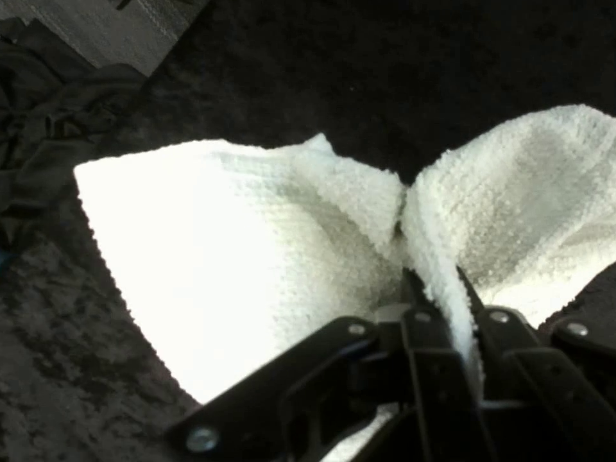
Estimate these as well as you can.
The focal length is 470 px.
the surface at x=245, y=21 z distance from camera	18.7 cm
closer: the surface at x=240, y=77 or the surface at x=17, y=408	the surface at x=240, y=77
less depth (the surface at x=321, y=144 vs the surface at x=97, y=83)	the surface at x=321, y=144
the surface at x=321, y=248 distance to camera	17.8 cm
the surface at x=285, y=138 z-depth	20.0 cm
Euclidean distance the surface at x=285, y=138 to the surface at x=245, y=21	4.7 cm
